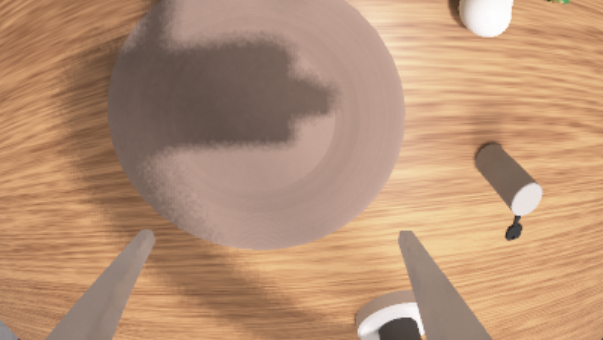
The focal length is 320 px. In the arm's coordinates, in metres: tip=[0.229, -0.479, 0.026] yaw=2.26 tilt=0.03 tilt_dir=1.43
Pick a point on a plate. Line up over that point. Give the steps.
Plate: pixel (256, 110)
Going straight down, the gripper lands at: (282, 121)
Offset right in the picture ≈ -0.016 m
Offset up in the picture ≈ 0.008 m
Picture right, in the arm's axes = (cos(yaw), sin(yaw)) = (cos(2.26), sin(2.26)) = (-0.636, 0.772)
Picture up, in the arm's axes = (-sin(yaw), cos(yaw)) = (-0.772, -0.636)
Move = offset right × picture right + offset up × picture up = -0.016 × (-0.636, 0.772) + 0.008 × (-0.772, -0.636) = (0.004, -0.017) m
New position = tip + move = (0.229, -0.479) + (0.004, -0.017) = (0.233, -0.496) m
Distance to move = √(0.004² + (-0.017)²) = 0.017 m
Lined up before moving (within 0.02 m)? 0.017 < 0.02, so yes
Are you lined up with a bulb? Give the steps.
Bulb: pixel (491, 2)
Going straight down, the gripper lands at: (282, 121)
Offset right in the picture ≈ 0.118 m
Offset up in the picture ≈ 0.088 m
Picture right, in the arm's axes = (cos(yaw), sin(yaw)) = (cos(2.26), sin(2.26)) = (-0.636, 0.772)
Picture up, in the arm's axes = (-sin(yaw), cos(yaw)) = (-0.772, -0.636)
Move = offset right × picture right + offset up × picture up = 0.118 × (-0.636, 0.772) + 0.088 × (-0.772, -0.636) = (-0.143, 0.035) m
New position = tip + move = (0.229, -0.479) + (-0.143, 0.035) = (0.086, -0.444) m
Distance to move = √((-0.143)² + 0.035²) = 0.147 m
Lined up (within 0.02 m)? 0.147 ≥ 0.02, so no
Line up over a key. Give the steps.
Key: pixel (513, 229)
Going straight down, the gripper lands at: (282, 121)
Offset right in the picture ≈ 0.220 m
Offset up in the picture ≈ -0.104 m
Picture right, in the arm's axes = (cos(yaw), sin(yaw)) = (cos(2.26), sin(2.26)) = (-0.636, 0.772)
Picture up, in the arm's axes = (-sin(yaw), cos(yaw)) = (-0.772, -0.636)
Move = offset right × picture right + offset up × picture up = 0.220 × (-0.636, 0.772) + (-0.104) × (-0.772, -0.636) = (-0.060, 0.236) m
New position = tip + move = (0.229, -0.479) + (-0.060, 0.236) = (0.169, -0.243) m
Distance to move = √((-0.060)² + 0.236²) = 0.244 m
Lined up before moving (within 0.02 m)? 0.244 ≥ 0.02, so no
